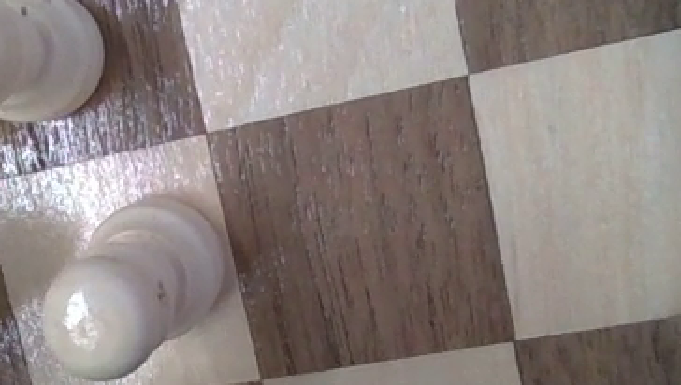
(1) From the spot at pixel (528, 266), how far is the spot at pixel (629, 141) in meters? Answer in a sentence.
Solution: In the real scene, the spot at pixel (528, 266) and the spot at pixel (629, 141) are separated by 0.017 metres, point to point.
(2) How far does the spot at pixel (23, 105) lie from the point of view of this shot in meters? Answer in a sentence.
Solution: The spot at pixel (23, 105) has a depth from the camera of 0.079 metres.
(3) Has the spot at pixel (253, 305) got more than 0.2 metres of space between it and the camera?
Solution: no
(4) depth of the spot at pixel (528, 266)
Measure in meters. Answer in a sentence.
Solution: Looking through the camera, the spot at pixel (528, 266) is about 0.094 metres away.
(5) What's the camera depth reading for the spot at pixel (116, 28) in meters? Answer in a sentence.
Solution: Measured from the camera, the spot at pixel (116, 28) is 0.092 metres away.
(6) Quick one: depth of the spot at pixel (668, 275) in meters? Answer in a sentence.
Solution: The spot at pixel (668, 275) sits 0.094 metres from the camera.
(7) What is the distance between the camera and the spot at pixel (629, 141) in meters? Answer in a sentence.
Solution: The distance from the camera to the spot at pixel (629, 141) is 0.092 metres.
